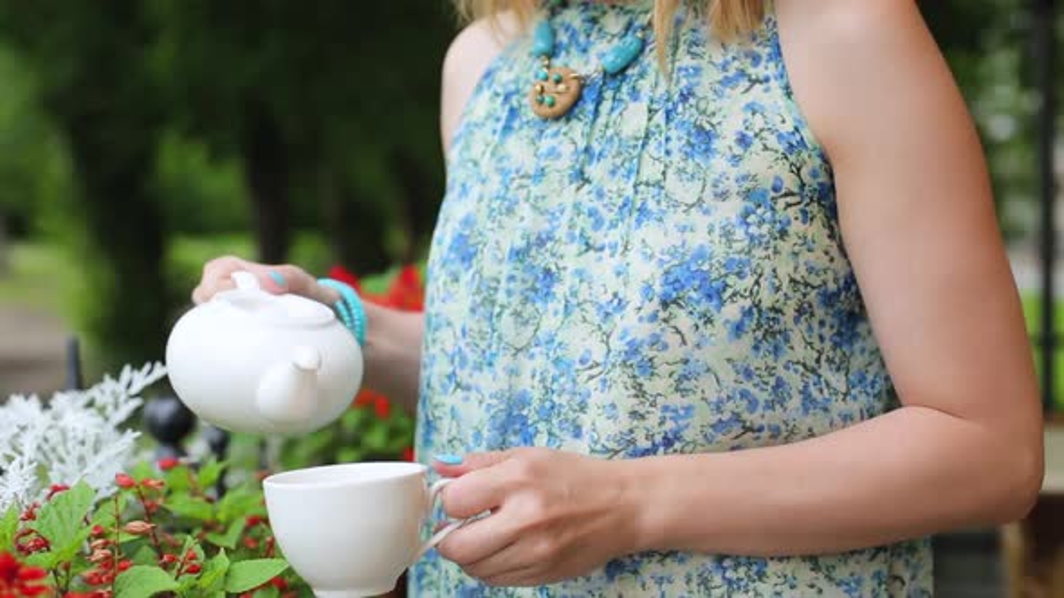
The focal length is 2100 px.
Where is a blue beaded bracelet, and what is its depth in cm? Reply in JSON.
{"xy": [348, 308], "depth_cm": 147.7}
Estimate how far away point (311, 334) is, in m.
1.27
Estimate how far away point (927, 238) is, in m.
1.23
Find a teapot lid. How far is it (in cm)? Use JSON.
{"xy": [273, 305], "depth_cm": 128.1}
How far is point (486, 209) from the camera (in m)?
1.40
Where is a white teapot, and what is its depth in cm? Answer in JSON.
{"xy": [264, 361], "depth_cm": 125.5}
